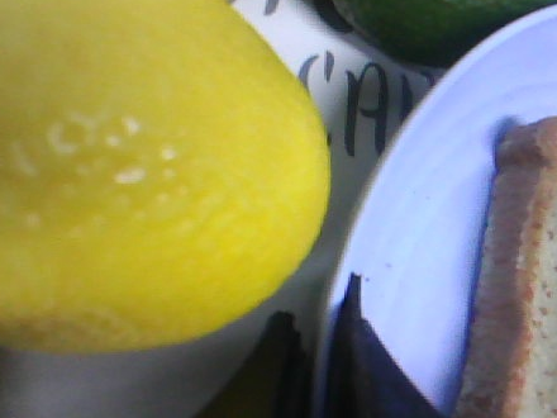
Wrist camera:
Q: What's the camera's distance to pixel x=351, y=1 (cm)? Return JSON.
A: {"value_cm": 15.4}
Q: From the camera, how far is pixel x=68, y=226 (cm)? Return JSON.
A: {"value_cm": 6.9}
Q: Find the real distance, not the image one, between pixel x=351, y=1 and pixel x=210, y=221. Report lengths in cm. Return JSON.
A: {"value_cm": 9.5}
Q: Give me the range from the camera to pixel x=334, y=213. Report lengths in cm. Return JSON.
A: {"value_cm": 16.2}
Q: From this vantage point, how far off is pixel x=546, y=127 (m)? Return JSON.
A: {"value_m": 0.162}
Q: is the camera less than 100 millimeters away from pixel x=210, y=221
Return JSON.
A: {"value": true}
